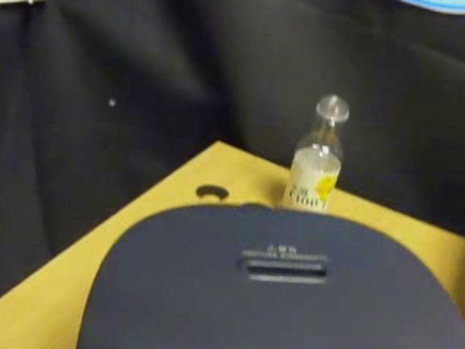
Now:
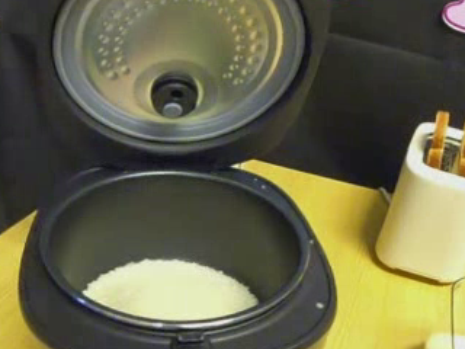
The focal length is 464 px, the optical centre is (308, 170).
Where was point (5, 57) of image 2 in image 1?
[54, 35]
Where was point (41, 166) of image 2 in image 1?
[86, 162]
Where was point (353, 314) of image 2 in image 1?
out of view
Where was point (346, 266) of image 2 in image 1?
hidden
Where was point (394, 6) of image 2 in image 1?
out of view
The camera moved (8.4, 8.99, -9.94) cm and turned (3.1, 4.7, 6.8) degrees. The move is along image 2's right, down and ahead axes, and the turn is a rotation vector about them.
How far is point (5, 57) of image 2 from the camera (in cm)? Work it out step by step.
Same point in image 1: (54, 35)
Lens distortion: too large to triangulate
Estimated depth ~ 77.4 cm
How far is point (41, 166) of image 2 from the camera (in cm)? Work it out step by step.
Same point in image 1: (86, 162)
Lens distortion: too large to triangulate
Estimated depth ~ 88.6 cm
